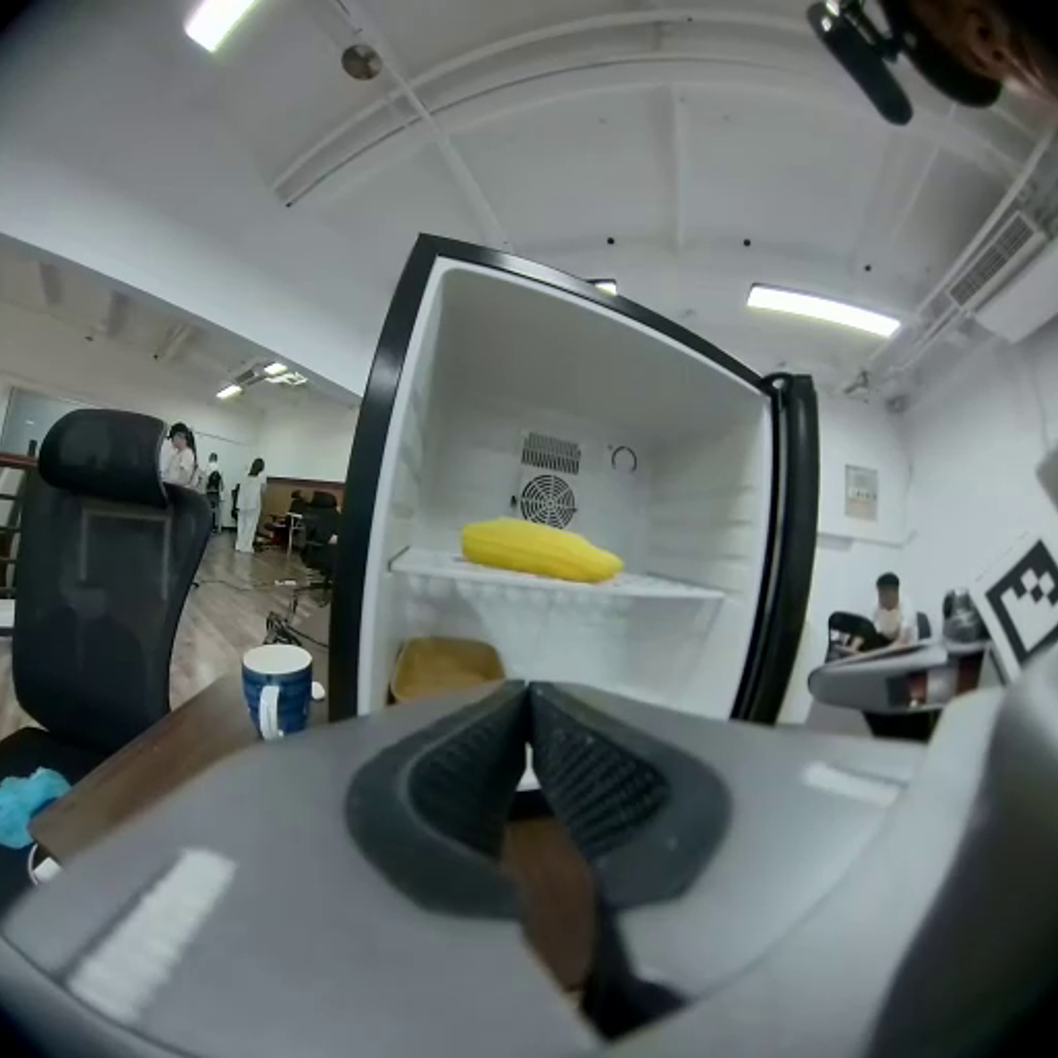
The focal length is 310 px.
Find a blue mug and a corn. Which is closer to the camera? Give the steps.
Blue mug: at (277, 691), depth ≈ 24.5 cm
Corn: at (540, 548), depth ≈ 29.2 cm
Comparison: 24.5 < 29.2
Closer: blue mug
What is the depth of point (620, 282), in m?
2.308
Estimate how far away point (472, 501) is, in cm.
42.0
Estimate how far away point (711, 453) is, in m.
0.373
